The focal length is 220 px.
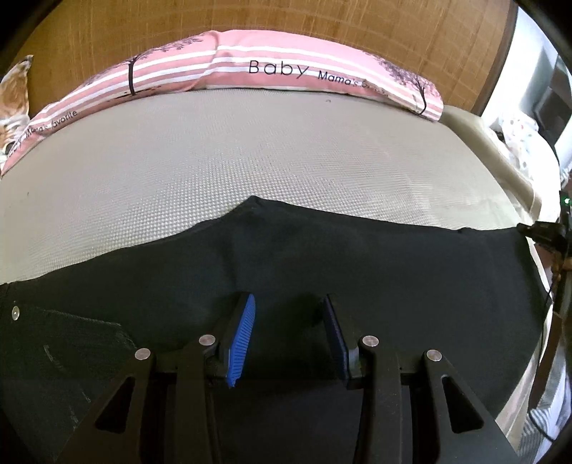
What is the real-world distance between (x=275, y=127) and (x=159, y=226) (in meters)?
0.175

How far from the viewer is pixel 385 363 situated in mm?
63

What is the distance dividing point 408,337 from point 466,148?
1.944 feet

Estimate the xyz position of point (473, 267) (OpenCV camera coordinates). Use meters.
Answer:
(0.197, 0.026, 0.169)

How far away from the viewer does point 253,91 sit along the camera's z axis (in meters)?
0.289

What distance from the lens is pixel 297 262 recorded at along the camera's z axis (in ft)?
0.458

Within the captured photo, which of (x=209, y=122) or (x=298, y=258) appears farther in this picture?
(x=209, y=122)

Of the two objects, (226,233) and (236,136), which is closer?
(226,233)

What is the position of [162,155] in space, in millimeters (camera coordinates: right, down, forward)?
(-125, -87, 184)

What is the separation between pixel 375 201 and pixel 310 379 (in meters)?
0.163

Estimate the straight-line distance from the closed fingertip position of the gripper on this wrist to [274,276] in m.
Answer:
0.016

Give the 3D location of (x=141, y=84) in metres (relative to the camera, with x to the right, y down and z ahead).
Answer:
(-0.227, -0.247, 0.221)

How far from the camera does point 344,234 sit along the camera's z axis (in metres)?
0.154

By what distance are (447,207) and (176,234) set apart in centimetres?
29.5

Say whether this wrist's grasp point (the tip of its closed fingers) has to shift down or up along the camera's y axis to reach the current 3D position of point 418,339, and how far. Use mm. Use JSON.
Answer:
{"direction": "down", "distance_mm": 34}

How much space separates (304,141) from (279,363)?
8.57 inches

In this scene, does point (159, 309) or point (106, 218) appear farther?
point (106, 218)

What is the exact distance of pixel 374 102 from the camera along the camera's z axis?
365 mm

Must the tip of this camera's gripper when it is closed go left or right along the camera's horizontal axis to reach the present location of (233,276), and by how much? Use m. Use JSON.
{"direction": "left", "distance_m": 0.031}

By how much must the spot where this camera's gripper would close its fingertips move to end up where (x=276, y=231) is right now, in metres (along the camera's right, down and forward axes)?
(-0.007, -0.042, 0.019)

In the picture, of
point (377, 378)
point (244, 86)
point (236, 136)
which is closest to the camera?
point (377, 378)

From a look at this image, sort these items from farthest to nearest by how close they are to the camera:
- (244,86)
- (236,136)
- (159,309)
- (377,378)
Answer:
(244,86) → (236,136) → (159,309) → (377,378)

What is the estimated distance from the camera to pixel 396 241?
0.525 ft

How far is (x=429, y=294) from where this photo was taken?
0.144 metres

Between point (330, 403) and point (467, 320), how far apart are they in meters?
0.142

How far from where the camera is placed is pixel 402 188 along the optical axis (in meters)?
0.220

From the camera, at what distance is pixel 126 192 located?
155mm
